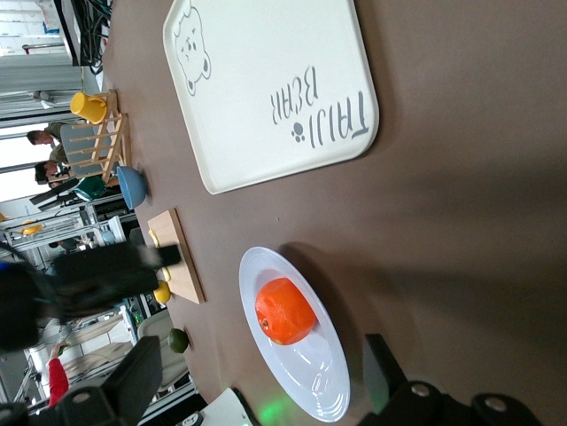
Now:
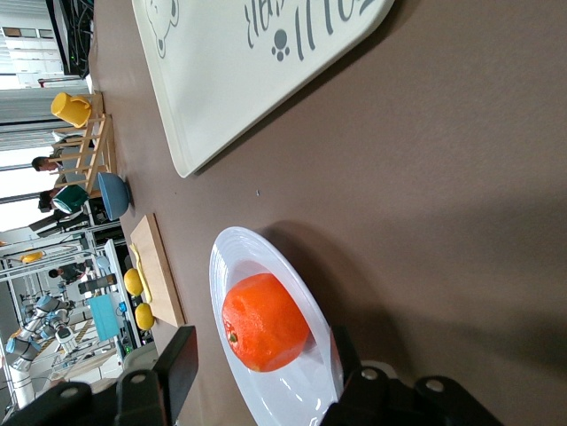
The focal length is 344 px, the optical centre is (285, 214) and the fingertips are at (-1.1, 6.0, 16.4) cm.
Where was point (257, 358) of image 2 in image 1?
[281, 337]
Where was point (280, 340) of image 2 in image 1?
[297, 325]
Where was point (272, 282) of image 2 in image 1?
[290, 287]
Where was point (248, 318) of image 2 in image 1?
[276, 311]
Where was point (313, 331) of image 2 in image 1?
[319, 320]
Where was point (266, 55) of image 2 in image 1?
[286, 134]
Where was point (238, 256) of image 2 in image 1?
[264, 265]
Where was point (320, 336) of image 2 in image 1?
[324, 323]
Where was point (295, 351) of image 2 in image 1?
[306, 332]
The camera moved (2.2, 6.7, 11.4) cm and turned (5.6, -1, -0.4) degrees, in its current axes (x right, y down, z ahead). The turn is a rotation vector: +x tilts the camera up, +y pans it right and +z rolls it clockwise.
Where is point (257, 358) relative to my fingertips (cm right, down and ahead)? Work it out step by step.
Match in image 1: (281, 337)
Lens distortion: small
With the camera's turn undone = (281, 337) rotated by (-5.6, 1, 0.4) degrees = (286, 376)
Parallax in x = 286 − 257 = 29 px
Pixels from centre = 286 − 285 = 1 px
Depth = (focal length × move right − pixels from centre × move ahead) ÷ parallax = (344 × 2.2 − 1 × 11.4) ÷ 29 = (756.8 − 11.4) ÷ 29 = 745.4 ÷ 29 = 25.7 cm
Right of the camera = (x − centre x) × depth ÷ focal length = (257 − 285) × 25.7 ÷ 344 = -2.1 cm
Down from the camera = (y − centre y) × depth ÷ focal length = (358 − 214) × 25.7 ÷ 344 = 10.8 cm
Offset = (right, down, depth) − fingertips = (-2.1, 10.8, 25.7) − (-1.1, 6.0, 16.4) = (-1.0, 4.8, 9.3) cm
Between the fingers? no
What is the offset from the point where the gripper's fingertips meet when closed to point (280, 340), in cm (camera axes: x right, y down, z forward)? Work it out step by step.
Match in image 1: (297, 325)
Lens distortion: small
With the camera's turn undone = (297, 325) rotated by (-5.6, 1, 0.4) degrees = (303, 364)
Parallax in y = 364 − 340 = 24 px
Pixels from centre = 364 − 214 = 150 px
Depth = (focal length × move down − pixels from centre × move ahead) ÷ parallax = (344 × 6.7 − 150 × 11.4) ÷ 24 = (2304.8 − 1710) ÷ 24 = 594.8 ÷ 24 = 24.8 cm
Right of the camera = (x − centre x) × depth ÷ focal length = (280 − 285) × 24.8 ÷ 344 = -0.4 cm
Down from the camera = (y − centre y) × depth ÷ focal length = (340 − 214) × 24.8 ÷ 344 = 9.1 cm
Offset = (right, down, depth) − fingertips = (-0.4, 9.1, 24.8) − (-1.1, 6.0, 16.4) = (0.7, 3.1, 8.4) cm
Between the fingers? no
